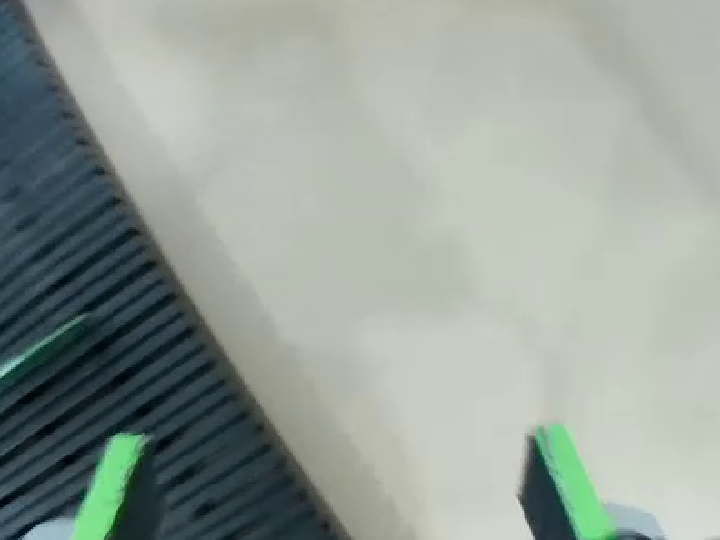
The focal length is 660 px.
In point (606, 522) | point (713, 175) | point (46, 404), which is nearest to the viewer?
point (606, 522)

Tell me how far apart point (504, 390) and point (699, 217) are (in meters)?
0.122

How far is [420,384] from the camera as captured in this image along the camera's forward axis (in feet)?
0.909

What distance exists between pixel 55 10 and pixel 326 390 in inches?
8.98

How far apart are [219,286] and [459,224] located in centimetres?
10.7

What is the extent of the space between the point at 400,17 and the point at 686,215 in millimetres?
160

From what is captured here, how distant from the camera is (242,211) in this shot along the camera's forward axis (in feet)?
0.923

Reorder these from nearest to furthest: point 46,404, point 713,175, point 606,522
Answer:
1. point 606,522
2. point 46,404
3. point 713,175

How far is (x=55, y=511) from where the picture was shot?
252 millimetres

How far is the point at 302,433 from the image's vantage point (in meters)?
0.276

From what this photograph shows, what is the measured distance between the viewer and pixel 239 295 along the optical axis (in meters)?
0.279

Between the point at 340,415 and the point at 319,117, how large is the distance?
13.0 centimetres

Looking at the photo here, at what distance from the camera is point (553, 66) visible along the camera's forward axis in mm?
284

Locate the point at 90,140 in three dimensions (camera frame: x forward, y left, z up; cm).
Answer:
(27.7, 12.2, 5.8)

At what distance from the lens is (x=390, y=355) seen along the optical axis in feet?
0.911

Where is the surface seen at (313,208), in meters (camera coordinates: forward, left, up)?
(0.281, 0.020, 0.026)

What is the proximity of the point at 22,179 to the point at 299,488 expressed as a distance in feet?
0.582

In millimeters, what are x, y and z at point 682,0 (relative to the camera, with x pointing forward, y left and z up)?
(286, -163, 135)

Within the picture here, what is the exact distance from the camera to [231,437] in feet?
0.835

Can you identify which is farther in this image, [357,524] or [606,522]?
[357,524]

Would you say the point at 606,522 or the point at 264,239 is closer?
the point at 606,522

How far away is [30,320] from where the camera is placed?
0.258m
